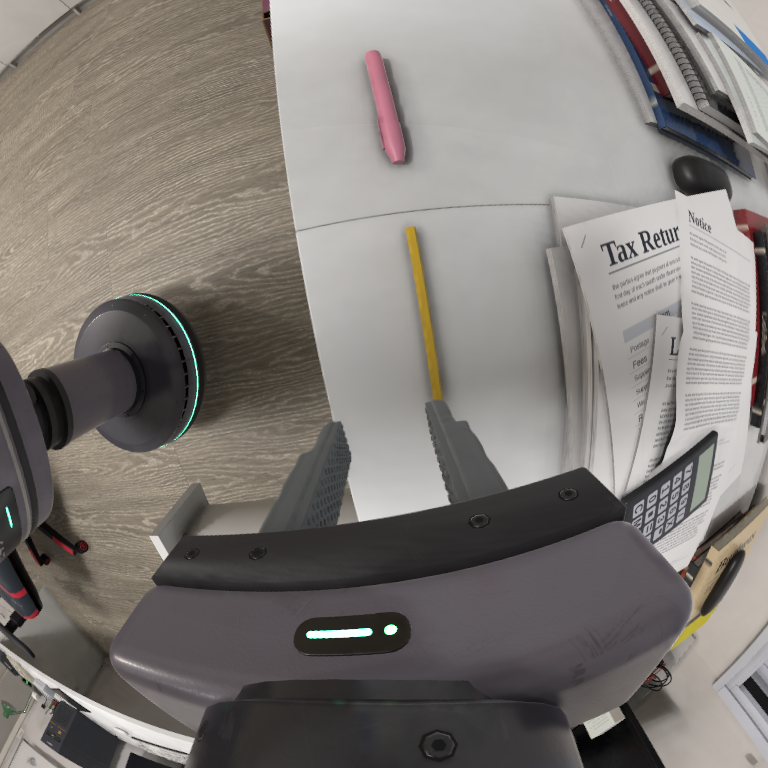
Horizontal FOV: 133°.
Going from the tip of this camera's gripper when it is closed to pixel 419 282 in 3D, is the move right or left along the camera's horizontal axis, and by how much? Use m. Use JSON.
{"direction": "right", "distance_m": 0.024}

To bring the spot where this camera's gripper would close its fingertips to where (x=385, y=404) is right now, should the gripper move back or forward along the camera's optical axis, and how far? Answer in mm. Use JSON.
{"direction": "forward", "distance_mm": 80}

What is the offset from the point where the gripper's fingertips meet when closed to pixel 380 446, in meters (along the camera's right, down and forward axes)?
(-0.005, 0.026, 0.088)

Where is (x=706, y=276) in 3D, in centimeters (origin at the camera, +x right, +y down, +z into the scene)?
(33.1, -11.0, 21.1)

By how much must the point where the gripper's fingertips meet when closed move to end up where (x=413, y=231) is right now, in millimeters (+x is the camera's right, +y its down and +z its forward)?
(20, -139, 43)

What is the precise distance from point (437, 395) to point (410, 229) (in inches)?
5.08

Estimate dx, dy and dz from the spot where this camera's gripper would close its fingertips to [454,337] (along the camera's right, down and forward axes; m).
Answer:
(0.054, -0.063, 0.071)

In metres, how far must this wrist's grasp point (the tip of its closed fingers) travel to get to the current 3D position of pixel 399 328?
0.096

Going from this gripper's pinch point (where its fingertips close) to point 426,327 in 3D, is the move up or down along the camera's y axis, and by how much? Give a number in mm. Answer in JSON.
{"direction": "up", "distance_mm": 69}

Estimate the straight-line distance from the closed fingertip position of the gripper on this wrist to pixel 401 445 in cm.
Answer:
9.4

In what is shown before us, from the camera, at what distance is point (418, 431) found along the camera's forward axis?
0.890 ft

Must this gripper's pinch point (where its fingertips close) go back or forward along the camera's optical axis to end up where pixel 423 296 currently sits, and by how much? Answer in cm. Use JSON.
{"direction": "forward", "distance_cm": 5.5}

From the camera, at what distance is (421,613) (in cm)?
4.3

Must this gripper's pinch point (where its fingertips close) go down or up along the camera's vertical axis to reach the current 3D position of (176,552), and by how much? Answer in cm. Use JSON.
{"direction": "down", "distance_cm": 1.9}

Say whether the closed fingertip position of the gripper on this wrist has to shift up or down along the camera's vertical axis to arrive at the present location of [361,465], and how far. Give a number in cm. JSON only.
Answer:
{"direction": "down", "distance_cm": 4.3}

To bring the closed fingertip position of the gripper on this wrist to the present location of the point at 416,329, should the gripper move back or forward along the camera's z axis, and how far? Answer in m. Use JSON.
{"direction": "forward", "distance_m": 0.068}

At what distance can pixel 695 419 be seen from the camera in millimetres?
236

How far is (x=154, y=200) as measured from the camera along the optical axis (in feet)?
2.565
